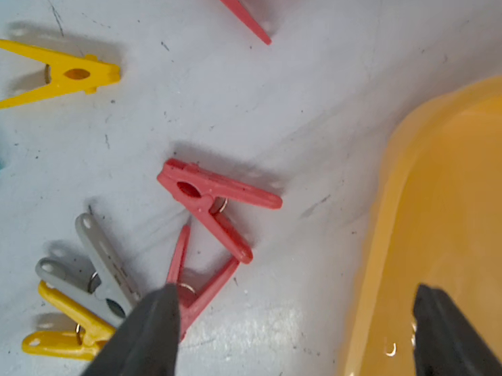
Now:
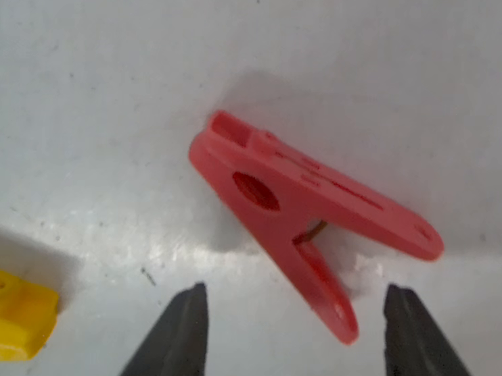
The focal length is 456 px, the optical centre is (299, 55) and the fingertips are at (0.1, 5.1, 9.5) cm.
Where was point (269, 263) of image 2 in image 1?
[222, 13]
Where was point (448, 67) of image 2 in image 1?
out of view
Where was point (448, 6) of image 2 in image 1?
out of view
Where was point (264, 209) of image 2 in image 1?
out of view
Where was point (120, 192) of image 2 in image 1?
[146, 1]
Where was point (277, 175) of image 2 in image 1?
out of view
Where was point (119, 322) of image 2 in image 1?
[152, 76]
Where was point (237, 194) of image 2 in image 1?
out of view
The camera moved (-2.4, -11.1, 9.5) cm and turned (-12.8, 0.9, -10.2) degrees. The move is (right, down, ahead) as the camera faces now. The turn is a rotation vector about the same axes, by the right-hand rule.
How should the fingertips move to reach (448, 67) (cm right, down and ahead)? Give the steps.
Same point in image 1: out of view, so can't triangulate
Depth by eye ≈ 9.6 cm
Right of the camera = (x - centre x) * depth / focal length = (448 - 299) * 9.6 / 456 = 3.1 cm
Down from the camera = (y - centre y) * depth / focal length = (67 - 55) * 9.6 / 456 = 0.3 cm
From the fingertips = (right, down, depth) - fingertips = (3.1, 0.3, 9.6) - (0.1, 5.1, 9.5) = (3.0, -4.8, 0.1) cm
Between the fingers? no
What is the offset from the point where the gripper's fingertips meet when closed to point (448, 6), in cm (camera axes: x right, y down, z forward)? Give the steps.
Same point in image 1: out of view, so can't triangulate
Depth by eye ≈ 9.3 cm
Right of the camera = (x - centre x) * depth / focal length = (448 - 299) * 9.3 / 456 = 3.0 cm
Down from the camera = (y - centre y) * depth / focal length = (6 - 55) * 9.3 / 456 = -1.0 cm
From the fingertips = (right, down, depth) - fingertips = (3.0, -1.0, 9.3) - (0.1, 5.1, 9.5) = (2.9, -6.1, -0.2) cm
Between the fingers? no
